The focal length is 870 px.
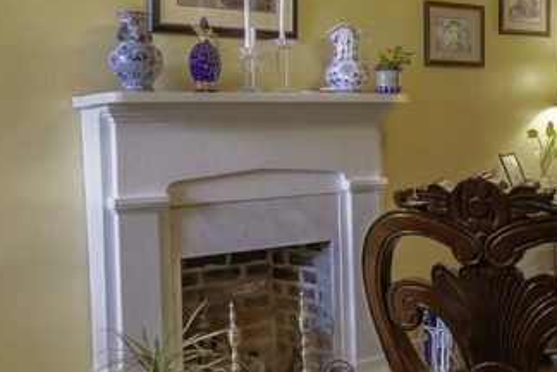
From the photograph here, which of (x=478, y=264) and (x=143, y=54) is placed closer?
(x=478, y=264)

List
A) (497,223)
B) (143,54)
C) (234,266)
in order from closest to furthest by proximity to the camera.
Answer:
(497,223)
(143,54)
(234,266)

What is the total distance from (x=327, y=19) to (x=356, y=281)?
1138 millimetres

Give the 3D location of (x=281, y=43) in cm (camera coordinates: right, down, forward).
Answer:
(1, -57, 349)

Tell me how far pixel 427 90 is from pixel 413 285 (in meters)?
2.83

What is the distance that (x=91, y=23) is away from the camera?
3.23 metres

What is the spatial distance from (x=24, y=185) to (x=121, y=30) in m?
0.63

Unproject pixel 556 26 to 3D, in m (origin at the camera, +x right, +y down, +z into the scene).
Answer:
(1.54, -0.88, 4.65)

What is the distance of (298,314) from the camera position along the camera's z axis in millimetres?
3763

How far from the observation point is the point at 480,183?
51.2 inches

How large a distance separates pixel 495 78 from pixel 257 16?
4.88ft

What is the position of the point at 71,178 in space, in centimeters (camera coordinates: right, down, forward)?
(-73, -3, 324)

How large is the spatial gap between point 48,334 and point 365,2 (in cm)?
192

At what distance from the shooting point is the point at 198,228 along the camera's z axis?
11.0ft

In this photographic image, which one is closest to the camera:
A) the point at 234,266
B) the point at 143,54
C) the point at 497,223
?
the point at 497,223

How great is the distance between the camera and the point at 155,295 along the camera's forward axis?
3201 mm

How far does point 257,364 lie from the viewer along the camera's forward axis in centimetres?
370

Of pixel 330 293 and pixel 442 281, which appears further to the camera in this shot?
pixel 330 293

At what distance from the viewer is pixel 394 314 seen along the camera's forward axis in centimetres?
148

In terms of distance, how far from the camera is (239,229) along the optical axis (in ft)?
11.4

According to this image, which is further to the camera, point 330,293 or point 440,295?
point 330,293

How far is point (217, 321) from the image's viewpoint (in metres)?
3.64

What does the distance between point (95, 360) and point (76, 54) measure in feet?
3.58
